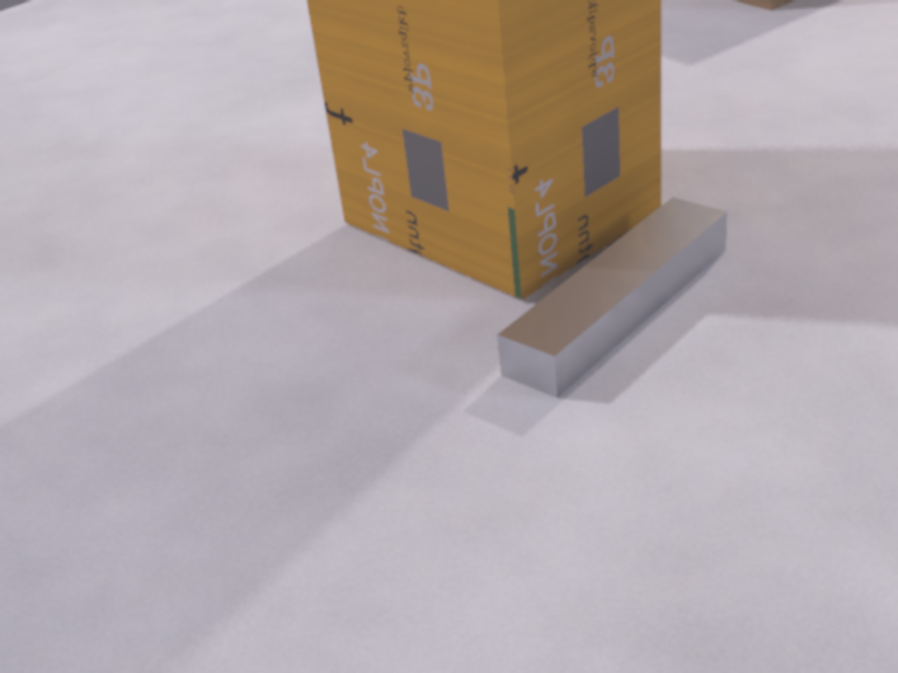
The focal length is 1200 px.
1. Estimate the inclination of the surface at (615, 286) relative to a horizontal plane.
0 deg
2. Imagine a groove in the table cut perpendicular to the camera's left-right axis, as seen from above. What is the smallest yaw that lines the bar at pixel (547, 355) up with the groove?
44 deg
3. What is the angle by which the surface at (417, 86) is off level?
90 deg
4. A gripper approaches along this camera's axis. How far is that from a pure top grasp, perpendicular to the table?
56 deg
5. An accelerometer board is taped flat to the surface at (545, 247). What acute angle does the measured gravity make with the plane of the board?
0 deg
